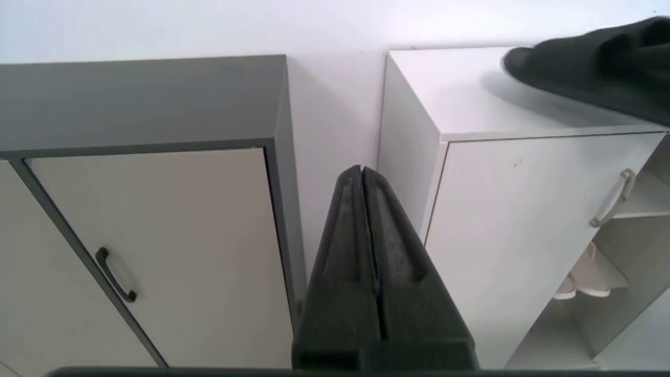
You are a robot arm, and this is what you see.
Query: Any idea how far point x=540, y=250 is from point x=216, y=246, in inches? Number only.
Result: 19.3
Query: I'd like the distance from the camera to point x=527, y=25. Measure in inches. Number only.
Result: 23.0
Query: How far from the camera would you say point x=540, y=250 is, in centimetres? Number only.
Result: 52.9
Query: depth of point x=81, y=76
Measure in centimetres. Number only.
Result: 51.3
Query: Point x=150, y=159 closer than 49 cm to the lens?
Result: yes
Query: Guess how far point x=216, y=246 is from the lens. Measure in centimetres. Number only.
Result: 46.4
